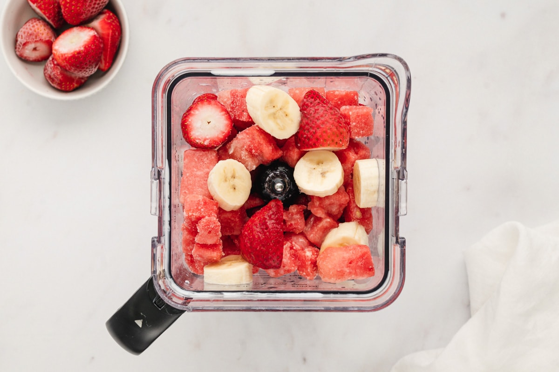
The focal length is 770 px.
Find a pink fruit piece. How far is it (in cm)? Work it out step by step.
Location: (252, 148)
Opposite edges: (220, 151), (278, 147)
Size in the image = √((278 − 220)² + (151 − 147)²) = 58 px
True size ≈ 3.7 cm
Distance from the camera = focal length × true size / size in the image = 770 × 3.7 / 58 = 49.1 cm
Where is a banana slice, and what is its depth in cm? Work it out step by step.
Location: (273, 111)
Opposite edges: (248, 89), (296, 131)
Size in the image = √((296 − 248)² + (131 − 89)²) = 64 px
True size ≈ 3.9 cm
Distance from the camera = focal length × true size / size in the image = 770 × 3.9 / 64 = 46.9 cm
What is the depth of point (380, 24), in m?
0.59
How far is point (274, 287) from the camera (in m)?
0.51
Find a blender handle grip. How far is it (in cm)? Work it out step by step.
Location: (142, 319)
Opposite edges: (118, 343), (162, 299)
Size in the image = √((162 − 118)² + (343 − 299)²) = 62 px
True size ≈ 4.1 cm
Distance from the camera = focal length × true size / size in the image = 770 × 4.1 / 62 = 50.9 cm
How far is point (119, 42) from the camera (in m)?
0.58
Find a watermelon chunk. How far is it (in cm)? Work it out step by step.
Location: (345, 263)
Opposite edges: (316, 266), (372, 260)
Size in the image = √((372 − 316)² + (266 − 260)²) = 56 px
True size ≈ 3.5 cm
Distance from the camera = focal length × true size / size in the image = 770 × 3.5 / 56 = 48.1 cm
